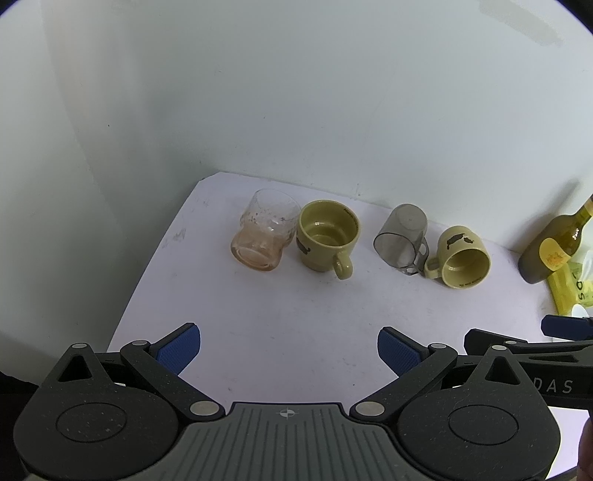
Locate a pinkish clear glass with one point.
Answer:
[264,237]

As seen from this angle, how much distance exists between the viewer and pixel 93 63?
31.0cm

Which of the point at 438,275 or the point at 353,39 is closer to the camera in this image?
the point at 353,39

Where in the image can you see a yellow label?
[552,244]

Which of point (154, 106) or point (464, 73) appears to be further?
point (154, 106)

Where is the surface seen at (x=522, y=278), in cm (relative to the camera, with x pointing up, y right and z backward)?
(-5.6, 51.4, -45.3)

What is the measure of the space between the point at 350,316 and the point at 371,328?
0.037 metres

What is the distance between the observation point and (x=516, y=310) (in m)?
0.407

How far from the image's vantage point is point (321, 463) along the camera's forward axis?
0.041 meters

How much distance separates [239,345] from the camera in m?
0.354

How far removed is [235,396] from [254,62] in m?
0.461

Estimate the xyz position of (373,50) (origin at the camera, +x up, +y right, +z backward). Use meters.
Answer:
(0.271, 0.109, -0.282)

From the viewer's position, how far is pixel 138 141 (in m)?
0.460

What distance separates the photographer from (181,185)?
55.2cm

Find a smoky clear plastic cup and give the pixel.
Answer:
[402, 239]

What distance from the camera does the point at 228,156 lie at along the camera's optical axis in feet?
1.582

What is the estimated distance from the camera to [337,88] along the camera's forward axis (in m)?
0.344

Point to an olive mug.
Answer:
(326, 237)

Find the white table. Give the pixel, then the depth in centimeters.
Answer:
[289,307], 39.1 centimeters

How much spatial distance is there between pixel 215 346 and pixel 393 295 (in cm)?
27.7

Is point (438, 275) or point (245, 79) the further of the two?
point (438, 275)

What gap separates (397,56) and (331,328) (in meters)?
0.394
